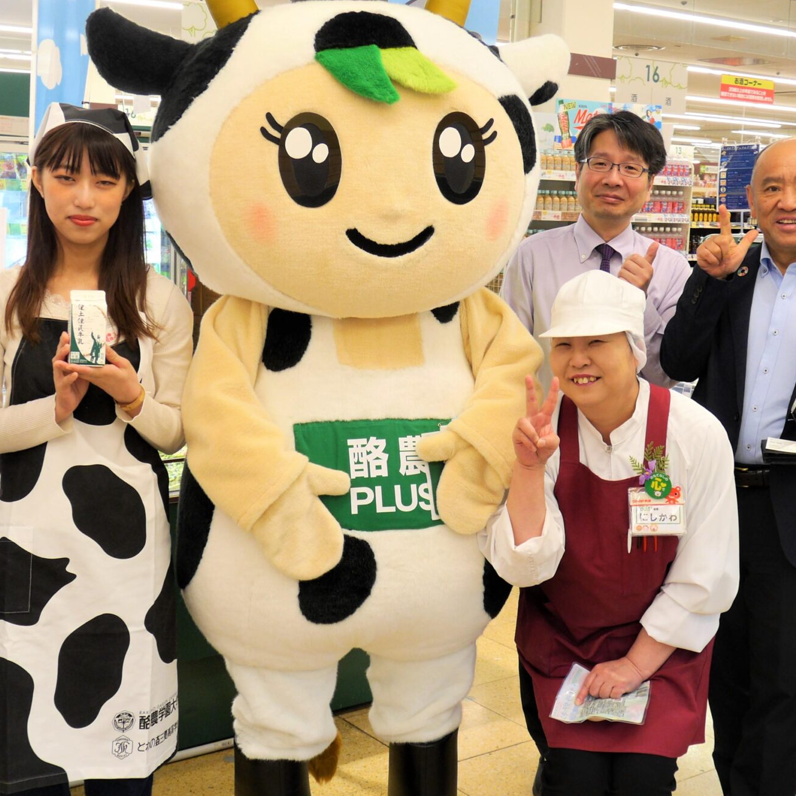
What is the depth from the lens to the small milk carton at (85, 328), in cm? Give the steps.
Edge pixels: (89, 290), (86, 365)
Physical size across the line of sight ≈ 13.9 cm
Apparent size = √((89 − 86)² + (365 − 290)²) = 75 px
Focal length ≈ 1250 px
Depth = focal length × physical size ÷ apparent size = 1250 × 13.9 ÷ 75 = 231.7 cm
